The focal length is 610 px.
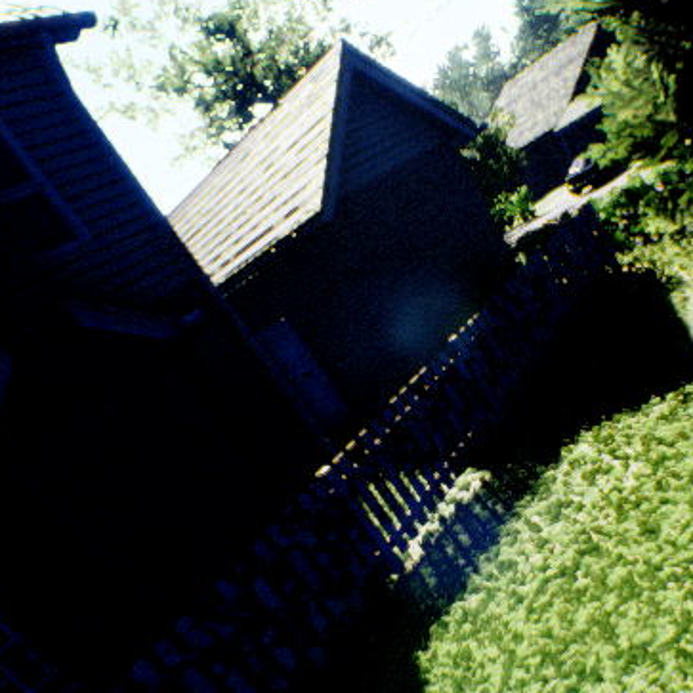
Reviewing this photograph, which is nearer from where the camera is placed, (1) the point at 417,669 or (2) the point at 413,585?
(1) the point at 417,669

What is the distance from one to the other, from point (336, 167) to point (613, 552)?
324 inches

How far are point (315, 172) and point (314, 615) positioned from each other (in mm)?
7563

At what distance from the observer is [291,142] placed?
39.7ft

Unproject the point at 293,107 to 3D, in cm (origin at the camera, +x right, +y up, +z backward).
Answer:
(-89, 449, -1262)

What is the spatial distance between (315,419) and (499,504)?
25.3ft

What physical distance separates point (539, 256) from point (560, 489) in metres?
4.75

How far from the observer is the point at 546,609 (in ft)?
13.6

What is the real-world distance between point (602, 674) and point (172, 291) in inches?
285

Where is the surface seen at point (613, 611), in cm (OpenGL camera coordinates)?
(181, -179, -374)

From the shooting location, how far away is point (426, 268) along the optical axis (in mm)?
12369

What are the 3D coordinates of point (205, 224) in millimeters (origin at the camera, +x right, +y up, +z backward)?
(-2985, 2616, -14608)

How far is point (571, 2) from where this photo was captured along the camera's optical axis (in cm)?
1124

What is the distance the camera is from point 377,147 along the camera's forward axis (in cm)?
1246

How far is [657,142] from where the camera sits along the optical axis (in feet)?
39.6

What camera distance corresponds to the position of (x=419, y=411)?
6.79 metres

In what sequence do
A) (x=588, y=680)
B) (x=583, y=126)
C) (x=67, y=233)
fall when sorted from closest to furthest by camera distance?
1. (x=588, y=680)
2. (x=67, y=233)
3. (x=583, y=126)

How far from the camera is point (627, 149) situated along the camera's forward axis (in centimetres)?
1254

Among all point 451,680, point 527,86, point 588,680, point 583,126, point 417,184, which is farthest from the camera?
point 527,86

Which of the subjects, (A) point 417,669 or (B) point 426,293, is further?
(B) point 426,293

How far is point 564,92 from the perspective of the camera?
4131 centimetres

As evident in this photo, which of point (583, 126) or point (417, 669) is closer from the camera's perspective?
point (417, 669)

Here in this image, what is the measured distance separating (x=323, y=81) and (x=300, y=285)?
366 cm
